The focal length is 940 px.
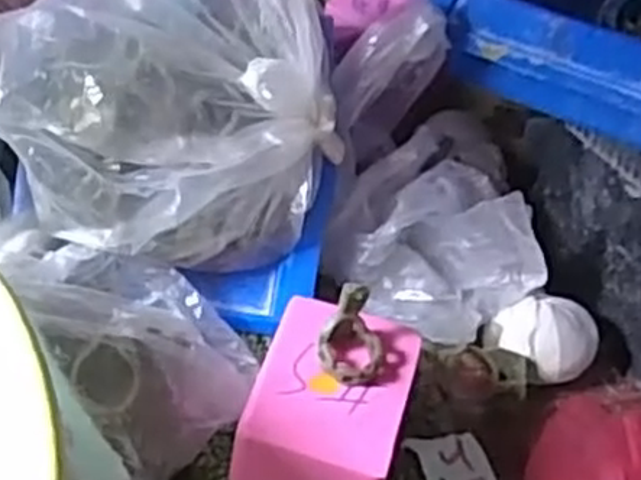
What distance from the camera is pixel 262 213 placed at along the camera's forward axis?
353 mm

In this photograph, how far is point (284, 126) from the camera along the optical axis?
344 mm

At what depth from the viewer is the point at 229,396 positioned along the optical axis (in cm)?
32.0

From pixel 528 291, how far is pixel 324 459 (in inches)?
6.21

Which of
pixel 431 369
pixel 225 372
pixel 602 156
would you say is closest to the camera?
pixel 225 372

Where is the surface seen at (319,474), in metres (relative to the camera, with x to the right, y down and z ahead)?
(-0.001, 0.072, 0.288)

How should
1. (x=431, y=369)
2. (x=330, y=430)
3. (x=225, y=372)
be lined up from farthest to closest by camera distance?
1. (x=431, y=369)
2. (x=225, y=372)
3. (x=330, y=430)

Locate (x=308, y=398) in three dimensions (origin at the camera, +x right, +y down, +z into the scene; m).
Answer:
(-0.004, 0.051, 0.303)

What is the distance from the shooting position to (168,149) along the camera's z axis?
33.0cm

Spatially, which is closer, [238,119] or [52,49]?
[52,49]

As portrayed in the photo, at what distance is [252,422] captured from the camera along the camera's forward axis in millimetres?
292

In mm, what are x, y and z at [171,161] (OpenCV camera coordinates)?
(-53, -28, 331)

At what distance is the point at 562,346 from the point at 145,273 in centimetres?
17.3

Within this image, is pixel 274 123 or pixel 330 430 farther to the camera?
pixel 274 123

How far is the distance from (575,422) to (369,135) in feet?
0.529

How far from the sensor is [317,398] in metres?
0.303

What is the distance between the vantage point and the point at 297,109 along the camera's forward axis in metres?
0.347

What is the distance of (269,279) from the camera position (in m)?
0.370

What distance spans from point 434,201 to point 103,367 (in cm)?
16.1

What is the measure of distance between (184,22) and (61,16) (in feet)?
0.157

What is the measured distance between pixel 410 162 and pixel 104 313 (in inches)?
6.62

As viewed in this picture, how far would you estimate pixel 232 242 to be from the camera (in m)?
0.349

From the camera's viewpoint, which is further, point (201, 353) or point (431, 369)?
point (431, 369)
